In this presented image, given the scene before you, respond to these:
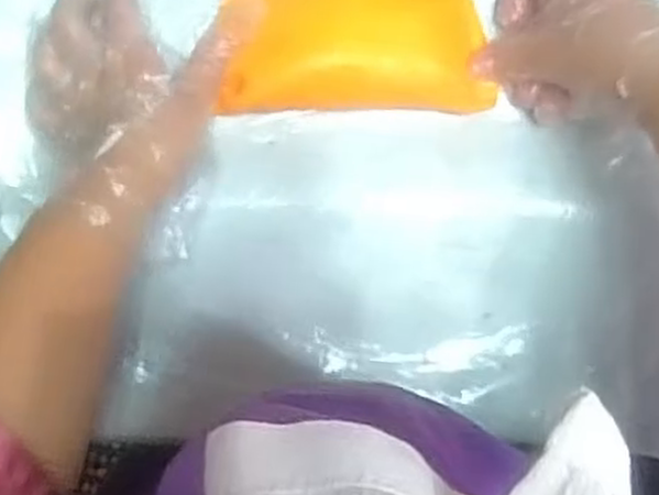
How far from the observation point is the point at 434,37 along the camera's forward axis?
1.567 ft

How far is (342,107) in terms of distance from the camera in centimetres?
47.4

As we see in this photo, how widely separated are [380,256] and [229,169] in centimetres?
10.0

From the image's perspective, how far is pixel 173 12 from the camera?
1.583 feet

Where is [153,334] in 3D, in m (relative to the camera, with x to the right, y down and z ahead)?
(-0.099, 0.048, 0.484)

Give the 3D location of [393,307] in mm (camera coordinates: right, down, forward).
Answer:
(36, 33, 500)

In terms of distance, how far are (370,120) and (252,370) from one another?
0.158 metres

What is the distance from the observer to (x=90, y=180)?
0.393 meters

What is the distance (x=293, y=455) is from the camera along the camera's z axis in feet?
0.630

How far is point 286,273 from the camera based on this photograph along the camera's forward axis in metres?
0.496

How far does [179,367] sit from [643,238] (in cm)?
27.2

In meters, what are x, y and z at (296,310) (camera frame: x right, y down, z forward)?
(-0.020, 0.035, 0.498)

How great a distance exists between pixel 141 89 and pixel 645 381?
322 millimetres

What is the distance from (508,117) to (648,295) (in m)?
0.127

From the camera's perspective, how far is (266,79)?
463 millimetres

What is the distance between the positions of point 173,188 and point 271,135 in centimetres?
8.1

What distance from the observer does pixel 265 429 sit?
0.197 m

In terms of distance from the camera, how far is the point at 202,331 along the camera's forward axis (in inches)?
19.41
